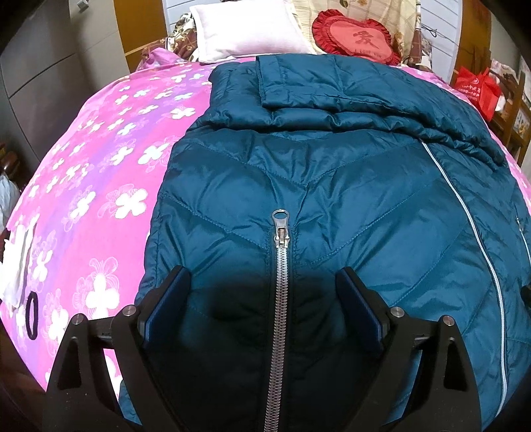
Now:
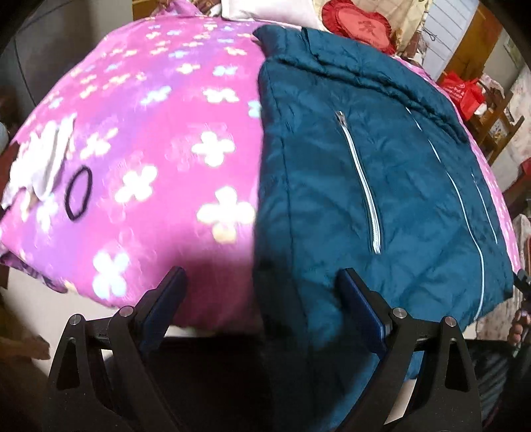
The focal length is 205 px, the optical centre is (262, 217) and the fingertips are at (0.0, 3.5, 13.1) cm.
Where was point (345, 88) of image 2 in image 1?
[304, 147]
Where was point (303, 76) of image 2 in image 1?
[229, 146]
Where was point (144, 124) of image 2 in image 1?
[66, 249]
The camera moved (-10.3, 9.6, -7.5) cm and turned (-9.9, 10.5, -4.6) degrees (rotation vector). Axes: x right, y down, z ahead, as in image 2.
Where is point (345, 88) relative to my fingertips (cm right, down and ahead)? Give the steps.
In image 1: (304, 147)
Lens distortion: too large to triangulate
Estimated depth: about 23.1 cm
Right of the camera: about 11.7 cm
Down from the camera: about -18.2 cm
Offset = (right, down, depth) - fingertips = (11.7, -18.2, 23.1) - (0.0, 3.5, 13.1) = (11.7, -21.7, 10.0) cm
Is that point where the fingertips would close? no
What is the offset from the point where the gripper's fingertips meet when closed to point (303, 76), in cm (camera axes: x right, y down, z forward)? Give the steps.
In image 1: (229, 146)
Lens distortion: too large to triangulate
Estimated depth: about 21.8 cm
Right of the camera: about 5.3 cm
Down from the camera: about -18.4 cm
Offset = (right, down, depth) - fingertips = (5.3, -18.4, 21.8) - (0.0, 3.5, 13.1) = (5.3, -21.9, 8.7) cm
Is that point where the fingertips would close? no
